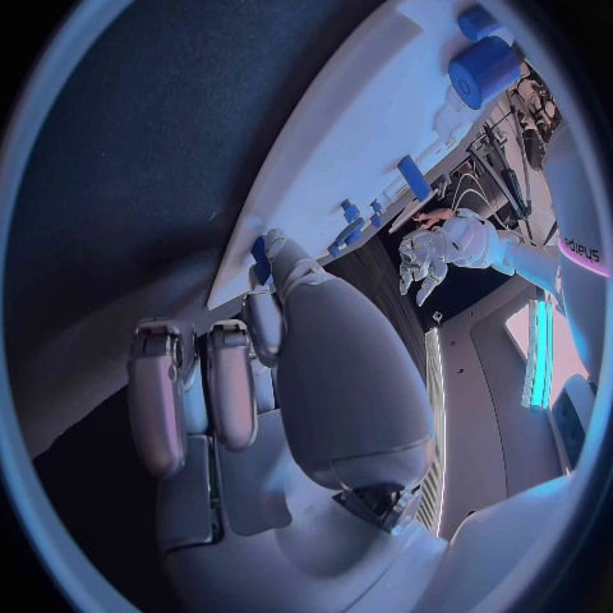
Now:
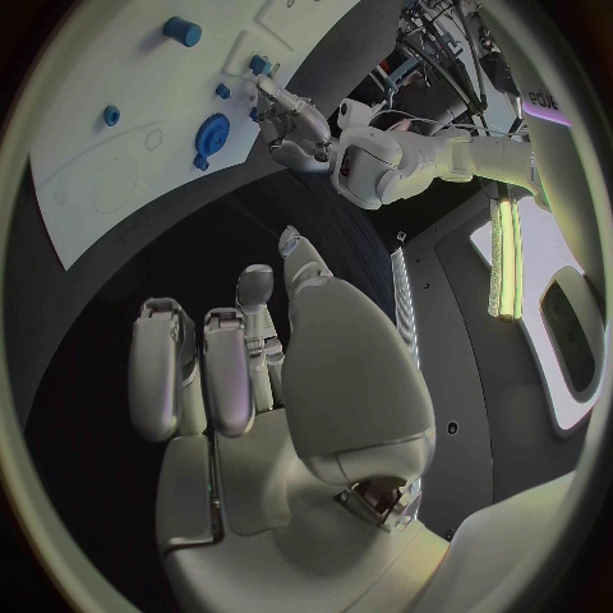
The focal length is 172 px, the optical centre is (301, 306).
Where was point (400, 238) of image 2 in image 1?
[436, 318]
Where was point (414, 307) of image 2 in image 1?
[446, 391]
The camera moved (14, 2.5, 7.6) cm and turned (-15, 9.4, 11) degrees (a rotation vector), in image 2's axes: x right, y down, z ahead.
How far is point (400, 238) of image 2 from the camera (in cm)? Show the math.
Same point in image 1: (436, 318)
Lens distortion: too large to triangulate
Depth: about 271.0 cm
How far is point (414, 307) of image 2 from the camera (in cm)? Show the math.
Same point in image 1: (446, 391)
Lens distortion: too large to triangulate
Depth: about 179.8 cm
